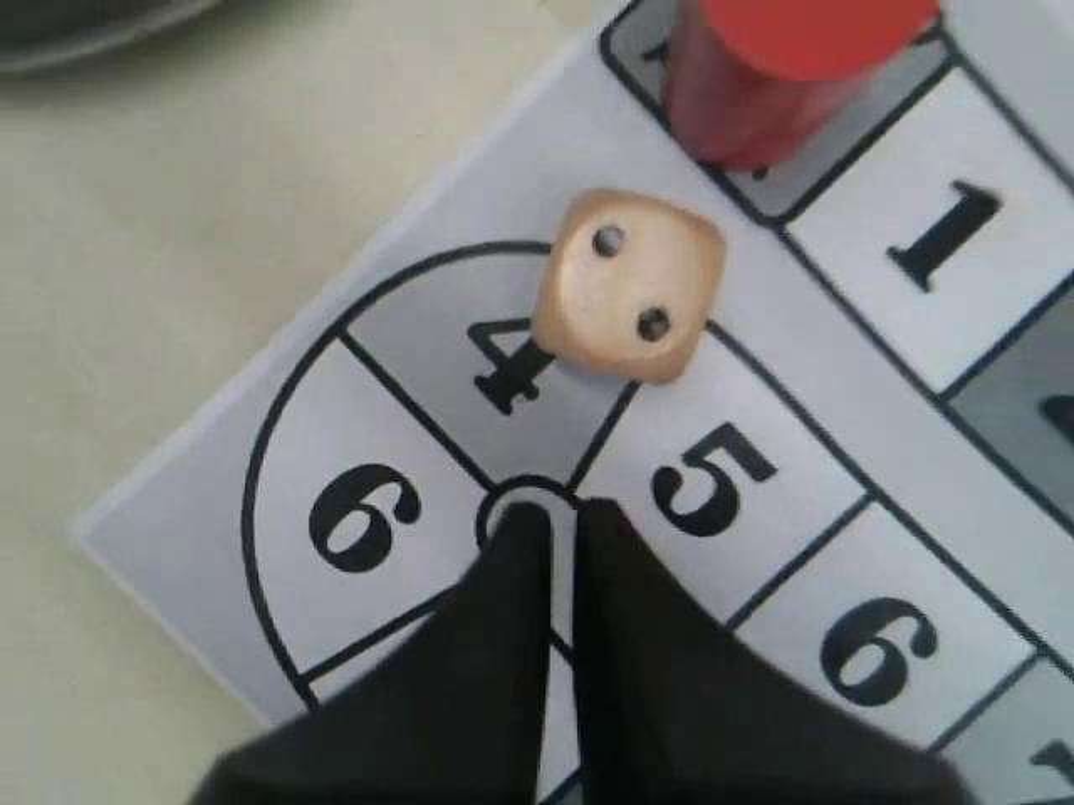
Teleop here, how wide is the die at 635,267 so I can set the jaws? approximately 2.8 cm
